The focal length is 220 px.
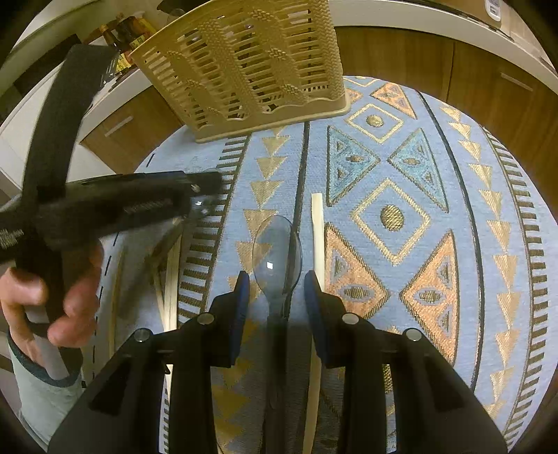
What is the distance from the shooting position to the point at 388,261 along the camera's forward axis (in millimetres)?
119

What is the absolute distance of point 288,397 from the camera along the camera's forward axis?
3.93 inches

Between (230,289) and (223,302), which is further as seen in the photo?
(230,289)

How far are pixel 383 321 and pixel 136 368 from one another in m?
0.121

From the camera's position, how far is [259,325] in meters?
0.126

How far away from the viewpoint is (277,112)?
190 millimetres

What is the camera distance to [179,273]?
163 mm

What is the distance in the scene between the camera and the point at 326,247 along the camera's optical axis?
0.135 metres

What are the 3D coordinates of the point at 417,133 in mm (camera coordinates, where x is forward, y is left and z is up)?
(150, -125, 84)

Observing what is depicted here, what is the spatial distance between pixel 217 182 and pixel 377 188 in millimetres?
132

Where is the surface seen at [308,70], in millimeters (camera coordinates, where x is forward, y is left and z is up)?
(146, -26, 133)

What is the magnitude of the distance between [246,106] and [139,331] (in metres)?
0.201

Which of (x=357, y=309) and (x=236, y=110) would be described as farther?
(x=236, y=110)

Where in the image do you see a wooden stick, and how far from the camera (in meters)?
[316, 238], 0.140 meters

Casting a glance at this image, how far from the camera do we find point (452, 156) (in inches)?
5.09

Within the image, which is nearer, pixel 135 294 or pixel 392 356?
pixel 392 356

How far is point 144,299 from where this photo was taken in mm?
164
